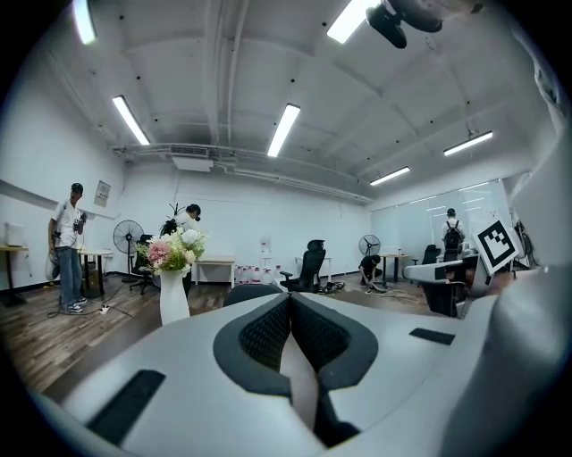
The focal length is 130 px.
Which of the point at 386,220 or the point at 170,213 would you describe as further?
the point at 386,220

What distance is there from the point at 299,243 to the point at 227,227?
1.860m

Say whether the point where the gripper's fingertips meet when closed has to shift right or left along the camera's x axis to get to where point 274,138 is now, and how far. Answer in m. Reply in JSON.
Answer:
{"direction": "left", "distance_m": 0.202}

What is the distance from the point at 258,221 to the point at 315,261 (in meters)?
1.900

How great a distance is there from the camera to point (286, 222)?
3518 mm

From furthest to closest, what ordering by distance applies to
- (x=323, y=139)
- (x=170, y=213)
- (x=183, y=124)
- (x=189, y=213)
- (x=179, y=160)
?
1. (x=323, y=139)
2. (x=170, y=213)
3. (x=179, y=160)
4. (x=183, y=124)
5. (x=189, y=213)

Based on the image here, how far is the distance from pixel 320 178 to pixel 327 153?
0.816 m

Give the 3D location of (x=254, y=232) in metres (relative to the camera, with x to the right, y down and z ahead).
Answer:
(-0.781, 0.123, 3.182)

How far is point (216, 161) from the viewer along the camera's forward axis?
2.594 meters

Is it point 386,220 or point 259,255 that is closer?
point 259,255

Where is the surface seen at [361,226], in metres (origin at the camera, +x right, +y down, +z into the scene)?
(2.696, -0.042, 4.530)

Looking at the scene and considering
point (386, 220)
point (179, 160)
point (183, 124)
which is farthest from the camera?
point (386, 220)

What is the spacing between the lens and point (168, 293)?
27.6 cm

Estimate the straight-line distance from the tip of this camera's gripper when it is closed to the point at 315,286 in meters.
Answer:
1.935

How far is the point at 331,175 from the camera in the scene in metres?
4.110

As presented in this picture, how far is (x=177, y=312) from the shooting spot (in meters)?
0.276

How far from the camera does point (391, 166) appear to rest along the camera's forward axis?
343.2cm

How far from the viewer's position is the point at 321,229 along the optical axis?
3.872m

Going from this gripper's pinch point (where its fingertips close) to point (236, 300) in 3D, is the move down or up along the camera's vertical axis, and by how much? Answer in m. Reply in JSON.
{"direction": "down", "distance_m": 0.418}

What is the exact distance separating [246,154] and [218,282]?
303.7 cm

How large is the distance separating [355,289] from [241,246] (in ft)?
8.930

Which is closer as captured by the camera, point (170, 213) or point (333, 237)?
point (170, 213)

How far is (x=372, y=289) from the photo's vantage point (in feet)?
8.214

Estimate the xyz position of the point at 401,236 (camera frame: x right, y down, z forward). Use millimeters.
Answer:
(3500, 265, 3398)

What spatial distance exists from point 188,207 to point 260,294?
5.354 ft

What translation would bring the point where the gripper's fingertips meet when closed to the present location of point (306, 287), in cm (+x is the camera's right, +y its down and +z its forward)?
(25.5, 77.6, 163.9)

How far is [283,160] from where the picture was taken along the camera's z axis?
11.667 feet
